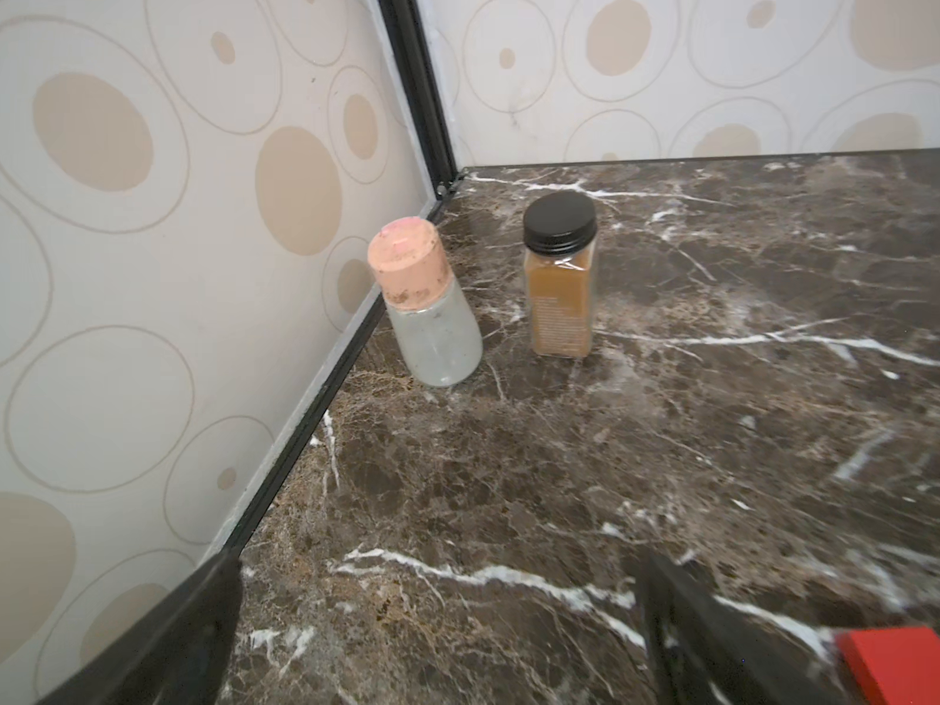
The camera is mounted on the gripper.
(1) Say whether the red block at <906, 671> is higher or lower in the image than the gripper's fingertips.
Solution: lower
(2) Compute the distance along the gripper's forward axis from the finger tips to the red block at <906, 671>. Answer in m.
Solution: 0.021 m
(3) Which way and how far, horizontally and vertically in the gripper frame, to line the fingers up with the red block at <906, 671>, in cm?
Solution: right: 18.2 cm, down: 8.5 cm
